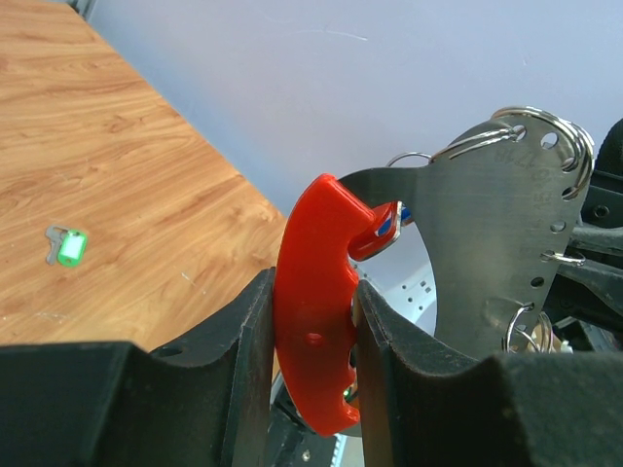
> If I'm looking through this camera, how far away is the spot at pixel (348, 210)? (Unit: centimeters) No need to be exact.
Roughly 11 centimeters from the viewpoint.
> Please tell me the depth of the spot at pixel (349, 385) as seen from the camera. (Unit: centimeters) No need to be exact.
It's 14 centimeters away.
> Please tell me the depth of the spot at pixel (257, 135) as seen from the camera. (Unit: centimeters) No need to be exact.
About 77 centimeters.
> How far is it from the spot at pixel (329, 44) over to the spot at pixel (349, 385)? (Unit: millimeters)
Looks like 659 millimeters.
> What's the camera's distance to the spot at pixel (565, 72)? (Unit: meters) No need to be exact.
Approximately 0.59 meters.
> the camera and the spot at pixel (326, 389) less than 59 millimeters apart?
No.
